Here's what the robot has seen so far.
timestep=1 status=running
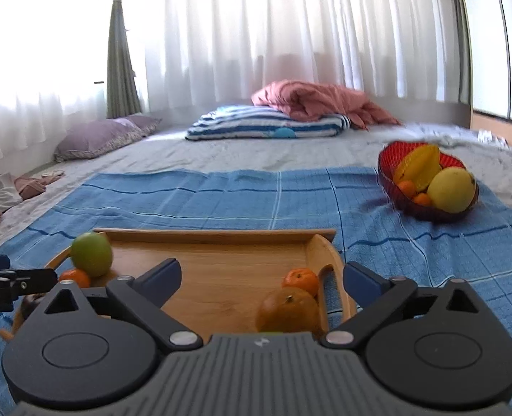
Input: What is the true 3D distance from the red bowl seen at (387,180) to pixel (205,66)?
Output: approximately 4.9 feet
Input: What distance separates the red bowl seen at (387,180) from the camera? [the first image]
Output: approximately 1.4 feet
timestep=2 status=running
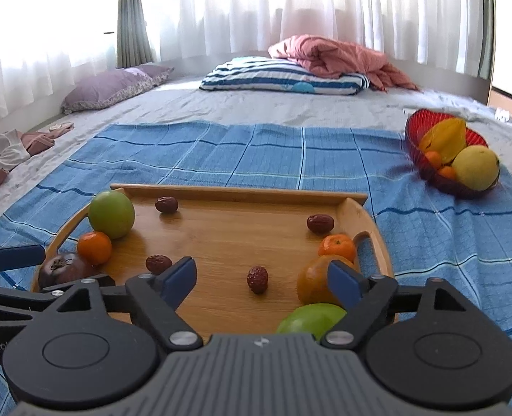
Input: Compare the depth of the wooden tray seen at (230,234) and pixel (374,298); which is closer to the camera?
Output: pixel (374,298)
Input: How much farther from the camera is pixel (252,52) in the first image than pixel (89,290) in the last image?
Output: 4.5 feet
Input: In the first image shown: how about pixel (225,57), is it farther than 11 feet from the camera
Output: no
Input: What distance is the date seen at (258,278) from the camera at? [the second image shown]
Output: approximately 0.8 feet
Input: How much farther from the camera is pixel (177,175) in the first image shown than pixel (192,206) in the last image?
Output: 0.9 feet
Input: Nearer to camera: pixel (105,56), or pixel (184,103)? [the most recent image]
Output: pixel (184,103)
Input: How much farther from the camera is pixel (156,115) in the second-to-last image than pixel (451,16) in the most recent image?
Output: 2.3 feet
